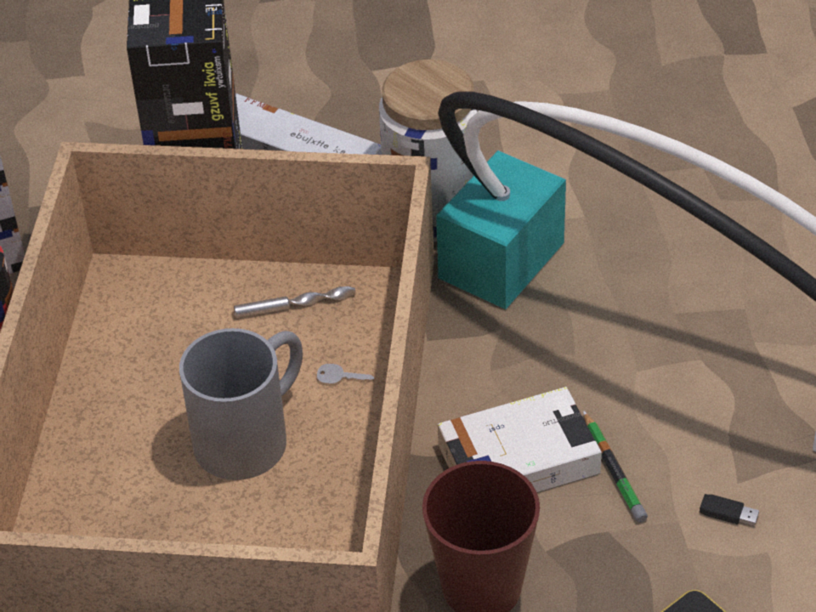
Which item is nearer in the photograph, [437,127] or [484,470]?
[484,470]

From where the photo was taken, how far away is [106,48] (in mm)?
1887

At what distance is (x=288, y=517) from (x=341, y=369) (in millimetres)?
148

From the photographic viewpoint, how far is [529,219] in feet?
5.252

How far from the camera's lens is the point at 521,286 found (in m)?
1.643

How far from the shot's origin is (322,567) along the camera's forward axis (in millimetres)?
1325

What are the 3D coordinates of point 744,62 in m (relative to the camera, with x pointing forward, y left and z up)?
(1.842, -0.310, 0.225)

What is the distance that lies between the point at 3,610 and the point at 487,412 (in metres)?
0.390

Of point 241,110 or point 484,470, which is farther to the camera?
point 241,110

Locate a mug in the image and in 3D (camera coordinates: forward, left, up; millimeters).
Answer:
(247, 419), at (1473, 118, -84)

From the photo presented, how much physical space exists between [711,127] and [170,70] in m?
0.508

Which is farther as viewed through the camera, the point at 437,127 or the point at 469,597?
the point at 437,127

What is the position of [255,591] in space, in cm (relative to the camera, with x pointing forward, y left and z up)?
(135.2, 10.3, -19.3)

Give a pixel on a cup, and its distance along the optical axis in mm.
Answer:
(481, 523), 1442 mm

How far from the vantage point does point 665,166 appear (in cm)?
174.9

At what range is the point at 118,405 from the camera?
5.173 feet

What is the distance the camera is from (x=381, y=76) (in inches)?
72.67

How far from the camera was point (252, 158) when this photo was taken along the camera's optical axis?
5.236 feet

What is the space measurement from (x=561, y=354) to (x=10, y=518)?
450 mm
